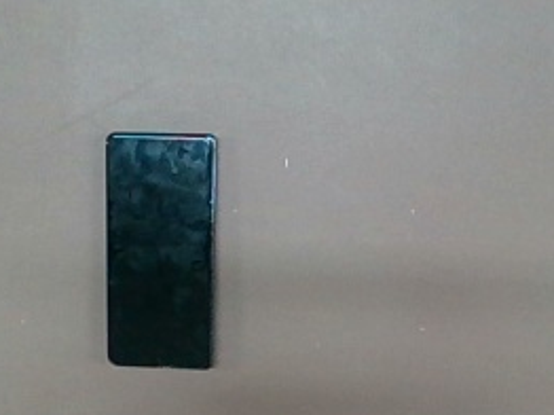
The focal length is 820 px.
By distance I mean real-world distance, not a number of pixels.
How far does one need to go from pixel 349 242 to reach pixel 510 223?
4.26 inches

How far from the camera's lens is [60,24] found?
0.552 metres

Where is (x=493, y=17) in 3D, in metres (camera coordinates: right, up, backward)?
(0.139, 0.120, -0.540)

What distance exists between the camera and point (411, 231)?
557 millimetres

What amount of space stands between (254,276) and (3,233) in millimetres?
176

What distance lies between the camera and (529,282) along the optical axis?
554 millimetres

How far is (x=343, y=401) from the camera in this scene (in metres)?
0.566

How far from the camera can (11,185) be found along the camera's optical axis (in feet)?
1.847

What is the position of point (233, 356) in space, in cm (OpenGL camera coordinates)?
(-3.0, -10.5, -56.6)

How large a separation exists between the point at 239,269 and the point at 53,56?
7.38 inches

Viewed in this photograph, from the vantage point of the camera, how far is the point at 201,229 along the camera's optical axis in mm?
552

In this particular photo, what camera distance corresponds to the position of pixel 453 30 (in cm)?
54.3

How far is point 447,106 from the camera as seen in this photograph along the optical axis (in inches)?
21.59

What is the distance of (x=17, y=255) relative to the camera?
56.7cm

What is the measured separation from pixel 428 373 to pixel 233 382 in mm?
137

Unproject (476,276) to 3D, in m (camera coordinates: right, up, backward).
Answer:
(0.136, -0.048, -0.557)

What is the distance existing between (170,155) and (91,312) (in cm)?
12.3

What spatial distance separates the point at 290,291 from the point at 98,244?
0.447ft
